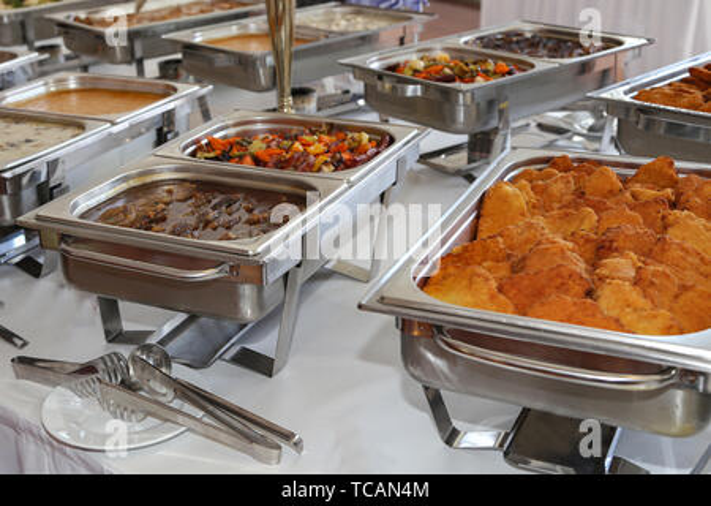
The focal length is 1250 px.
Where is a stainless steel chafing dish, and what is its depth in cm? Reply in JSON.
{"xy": [215, 263], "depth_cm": 135.1}
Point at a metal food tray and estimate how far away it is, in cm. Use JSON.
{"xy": [221, 252], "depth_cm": 132.6}
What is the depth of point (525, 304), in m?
1.230
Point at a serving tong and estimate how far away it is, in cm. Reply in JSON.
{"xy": [163, 389], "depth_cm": 133.9}
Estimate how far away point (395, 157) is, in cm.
161.4
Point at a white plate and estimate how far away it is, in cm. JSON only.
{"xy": [101, 426], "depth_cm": 131.6}
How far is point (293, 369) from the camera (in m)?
1.471
